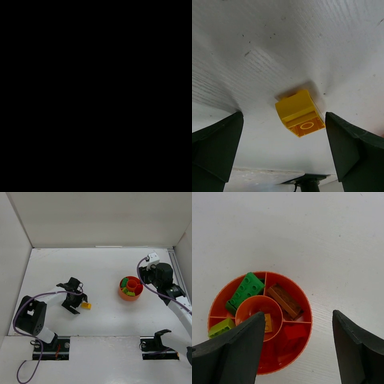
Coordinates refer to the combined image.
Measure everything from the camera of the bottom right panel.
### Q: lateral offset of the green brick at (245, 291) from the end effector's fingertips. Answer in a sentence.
Laterally, the green brick at (245, 291) lies away from the gripper tips by 8.3 centimetres to the left.

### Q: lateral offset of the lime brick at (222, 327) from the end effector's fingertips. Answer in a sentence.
Laterally, the lime brick at (222, 327) lies away from the gripper tips by 10.6 centimetres to the left.

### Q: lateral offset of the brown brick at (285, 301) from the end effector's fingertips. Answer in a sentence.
Laterally, the brown brick at (285, 301) lies away from the gripper tips by 2.6 centimetres to the left.

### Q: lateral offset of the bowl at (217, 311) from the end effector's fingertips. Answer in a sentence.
Laterally, the bowl at (217, 311) lies away from the gripper tips by 12.6 centimetres to the left.

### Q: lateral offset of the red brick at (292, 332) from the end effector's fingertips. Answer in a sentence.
Laterally, the red brick at (292, 332) lies away from the gripper tips by 1.3 centimetres to the left.

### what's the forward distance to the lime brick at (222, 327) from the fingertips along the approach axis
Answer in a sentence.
The lime brick at (222, 327) lies ahead of the gripper tips, along the gripper axis, by 4.1 centimetres.

